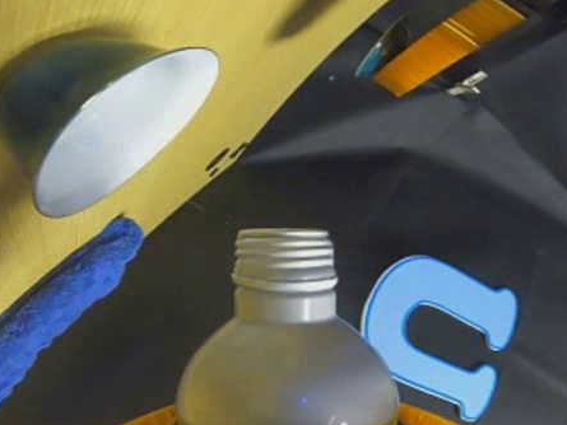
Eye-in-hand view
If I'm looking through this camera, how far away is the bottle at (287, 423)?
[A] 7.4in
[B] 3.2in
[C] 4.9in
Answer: [B]
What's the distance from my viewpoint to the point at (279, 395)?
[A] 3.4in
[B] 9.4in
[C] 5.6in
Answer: [A]
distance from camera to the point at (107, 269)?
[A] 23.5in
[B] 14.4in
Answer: [B]
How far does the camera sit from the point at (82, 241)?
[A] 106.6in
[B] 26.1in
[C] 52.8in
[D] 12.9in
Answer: [D]
